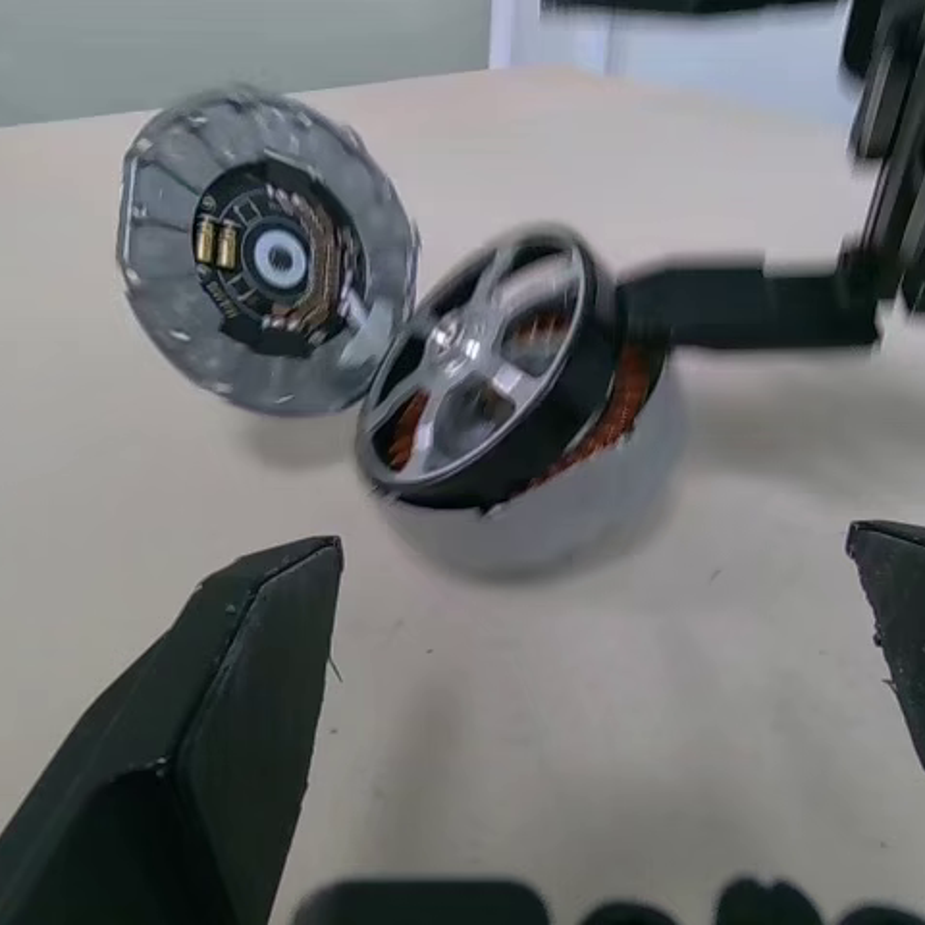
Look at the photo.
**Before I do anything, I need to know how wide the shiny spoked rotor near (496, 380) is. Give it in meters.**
Maybe 0.072 m.

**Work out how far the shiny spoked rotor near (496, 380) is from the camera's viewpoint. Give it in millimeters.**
I'd estimate 181 mm.

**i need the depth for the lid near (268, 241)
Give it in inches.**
It's roughly 7.9 in from the lens.

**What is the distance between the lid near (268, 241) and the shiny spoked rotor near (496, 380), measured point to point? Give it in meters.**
It's about 0.075 m.

